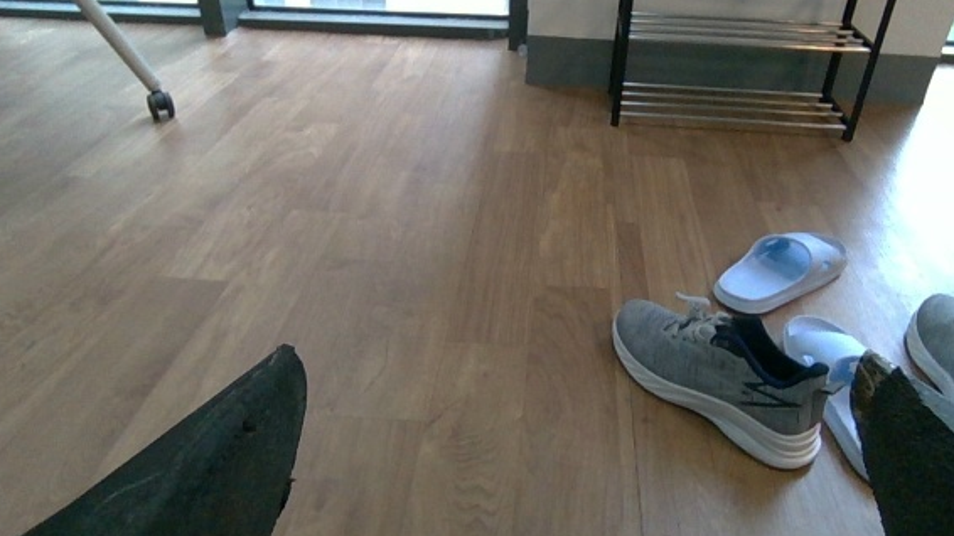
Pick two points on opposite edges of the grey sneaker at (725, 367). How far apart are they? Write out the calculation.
Actual size: about 24.0 cm
Edges: (625, 305), (818, 426)
Size in the image = sqrt((818 - 625)^2 + (426 - 305)^2) = 228 px
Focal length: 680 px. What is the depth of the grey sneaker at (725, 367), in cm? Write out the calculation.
Depth = focal length * actual size / size in the image = 680 * 24.0 / 228 = 71.6 cm
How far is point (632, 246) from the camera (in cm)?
98.8
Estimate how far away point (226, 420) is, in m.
0.080
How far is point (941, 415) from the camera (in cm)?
8.1
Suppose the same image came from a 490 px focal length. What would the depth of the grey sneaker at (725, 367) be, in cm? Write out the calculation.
Depth = focal length * actual size / size in the image = 490 * 24.0 / 228 = 51.6 cm
